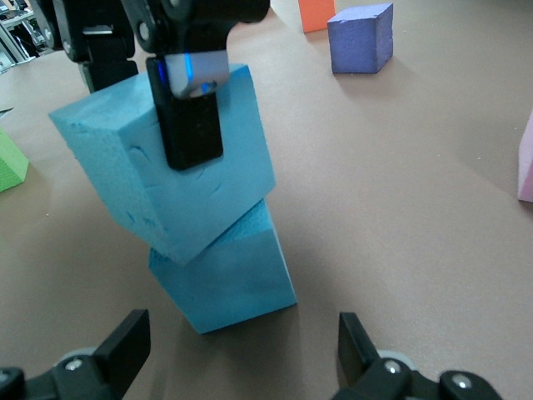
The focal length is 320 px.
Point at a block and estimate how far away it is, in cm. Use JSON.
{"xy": [360, 31], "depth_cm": 36.2}
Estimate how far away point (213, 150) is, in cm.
12.9
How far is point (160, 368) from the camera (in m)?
0.175
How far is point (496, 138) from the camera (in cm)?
25.3
